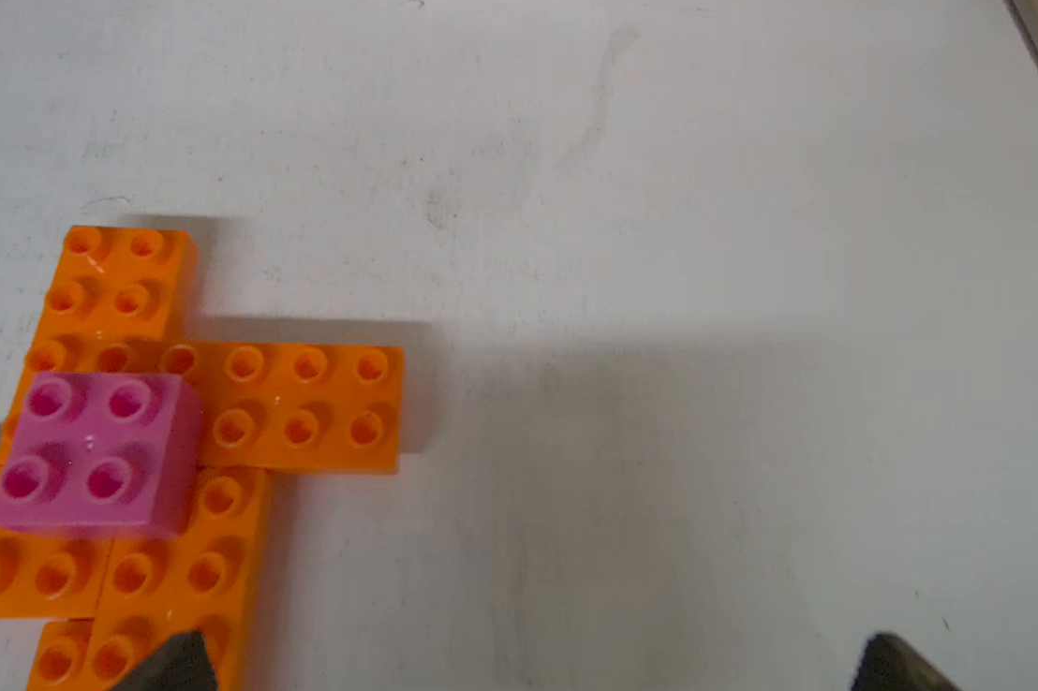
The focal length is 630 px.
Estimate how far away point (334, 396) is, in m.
0.177
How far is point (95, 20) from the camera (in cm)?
24.5
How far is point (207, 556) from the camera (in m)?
0.155
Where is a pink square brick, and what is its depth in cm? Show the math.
Position in the image: (100, 470)
Edges: (93, 532), (101, 373)
Size in pixels = √((101 − 93)² + (532 − 373)²) = 159 px
Physical size ≈ 3.5 cm
Distance = focal length × physical size ÷ size in pixels = 630 × 3.5 ÷ 159 = 13.9 cm
